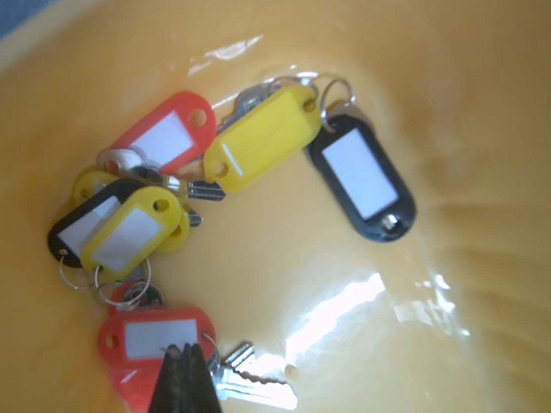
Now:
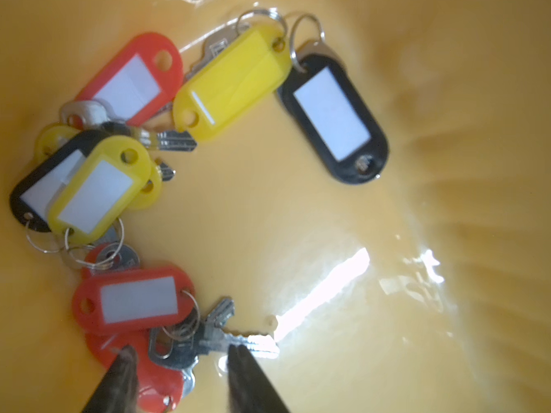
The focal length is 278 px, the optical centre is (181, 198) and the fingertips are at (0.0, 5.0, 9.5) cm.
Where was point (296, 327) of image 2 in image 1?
[316, 378]
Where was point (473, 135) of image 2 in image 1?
[501, 209]
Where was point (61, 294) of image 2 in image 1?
[89, 328]
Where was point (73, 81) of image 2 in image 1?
[112, 131]
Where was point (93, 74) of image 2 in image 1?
[130, 125]
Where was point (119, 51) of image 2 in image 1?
[157, 107]
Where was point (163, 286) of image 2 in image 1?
[185, 327]
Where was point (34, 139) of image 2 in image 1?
[72, 181]
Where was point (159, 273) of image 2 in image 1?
[182, 314]
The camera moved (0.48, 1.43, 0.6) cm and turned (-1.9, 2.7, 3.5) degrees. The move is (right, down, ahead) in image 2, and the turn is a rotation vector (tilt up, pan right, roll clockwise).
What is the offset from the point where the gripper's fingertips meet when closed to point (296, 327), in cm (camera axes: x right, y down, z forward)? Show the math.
In image 1: (316, 378)
Lens distortion: small, but non-square pixels can throw off triangulation
Depth ≈ 11.4 cm
Right of the camera ≈ 4.7 cm
Down from the camera ≈ 4.9 cm
Offset = (right, down, depth) - fingertips = (4.7, 4.9, 11.4) - (0.0, 5.0, 9.5) = (4.7, -0.1, 1.9) cm
Would the fingertips close on that exact spot? no
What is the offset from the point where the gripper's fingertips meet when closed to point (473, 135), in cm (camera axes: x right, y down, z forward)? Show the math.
In image 1: (501, 209)
Lens distortion: small
Without the rotation = (501, 209) rotated by (1.9, -2.7, -3.5) degrees = (472, 181)
Shift in y = 181 - 135 = 46 px
Pixels from centre = 181 - 198 = -17 px
Depth = (focal length × move down - pixels from centre × move ahead) / shift = (278 × 1.43 - (-17) × 0.6) / 46 = (397.54 - (-10.2)) / 46 = 407.74 / 46 = 8.9 cm
Right of the camera = (x - centre x) × depth / focal length = (473 - 181) × 8.9 / 278 = 9.3 cm
Down from the camera = (y - centre y) × depth / focal length = (135 - 198) × 8.9 / 278 = -2.0 cm
Offset = (right, down, depth) - fingertips = (9.3, -2.0, 8.9) - (0.0, 5.0, 9.5) = (9.3, -7.0, -0.6) cm
Would the fingertips close on that exact spot? no
